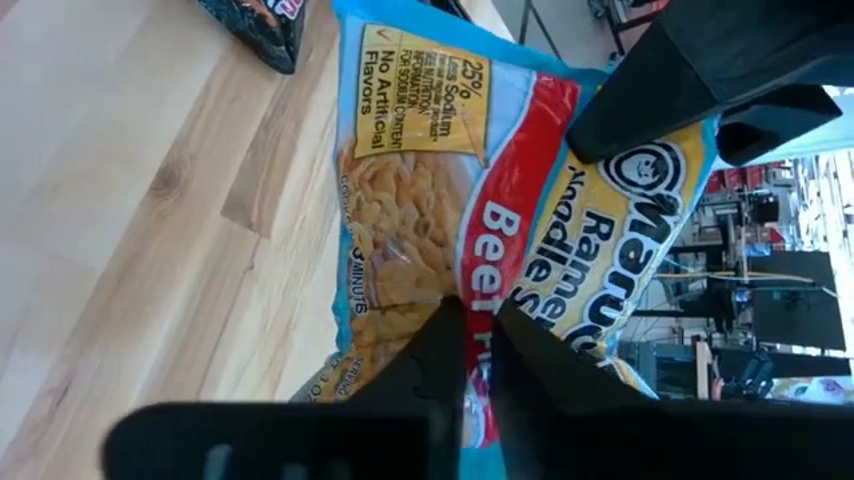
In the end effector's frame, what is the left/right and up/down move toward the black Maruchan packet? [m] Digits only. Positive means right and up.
(-0.127, +0.097)
